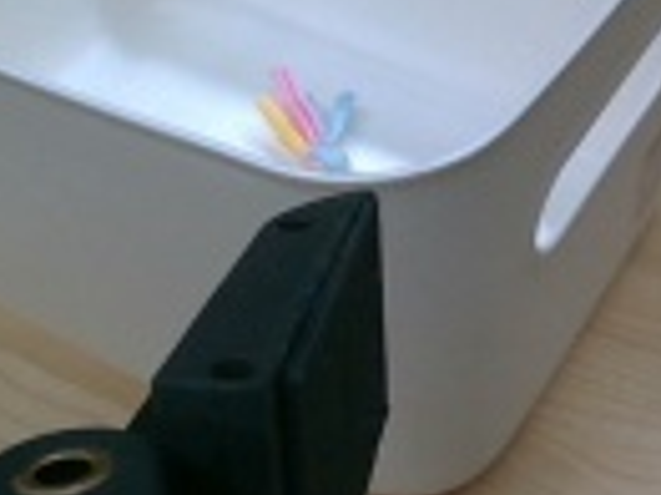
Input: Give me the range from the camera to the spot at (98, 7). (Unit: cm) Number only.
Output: 46
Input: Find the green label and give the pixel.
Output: can't see any green label
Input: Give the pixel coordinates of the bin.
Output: (63, 179)
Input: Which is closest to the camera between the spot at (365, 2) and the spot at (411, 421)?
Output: spot at (411, 421)
